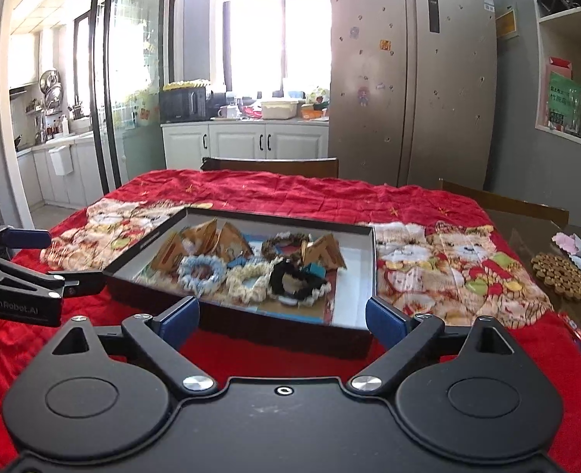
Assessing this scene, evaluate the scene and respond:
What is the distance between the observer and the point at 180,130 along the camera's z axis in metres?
2.012

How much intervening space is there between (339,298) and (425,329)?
0.251m

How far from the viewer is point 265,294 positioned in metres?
0.317

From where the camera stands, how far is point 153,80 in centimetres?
196.6

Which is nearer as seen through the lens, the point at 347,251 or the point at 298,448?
the point at 298,448

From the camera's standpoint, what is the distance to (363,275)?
36.3 centimetres

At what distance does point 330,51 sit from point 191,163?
138.1cm

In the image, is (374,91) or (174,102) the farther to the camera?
(174,102)

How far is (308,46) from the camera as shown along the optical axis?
1912mm

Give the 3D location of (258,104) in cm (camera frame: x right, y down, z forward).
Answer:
(-24.9, -103.0, 206.8)

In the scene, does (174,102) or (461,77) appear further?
(174,102)

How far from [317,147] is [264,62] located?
974 millimetres

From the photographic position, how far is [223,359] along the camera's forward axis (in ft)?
0.827

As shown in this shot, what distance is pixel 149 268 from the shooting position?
0.370 m

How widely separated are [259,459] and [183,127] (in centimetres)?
228.7

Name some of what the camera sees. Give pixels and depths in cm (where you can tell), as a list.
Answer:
- brown beaded trivet [561, 276]
- blue scrunchie [202, 272]: 34.3 cm
- brown scrunchie [285, 241]: 41.8 cm
- cream scrunchie [251, 282]: 34.7 cm
- black shallow box [247, 322]: 26.3 cm
- black scrunchie [297, 282]: 32.5 cm

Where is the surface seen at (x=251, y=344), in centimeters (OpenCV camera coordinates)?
(-3.9, 10.8, 27.1)

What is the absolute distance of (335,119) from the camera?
1.394 m
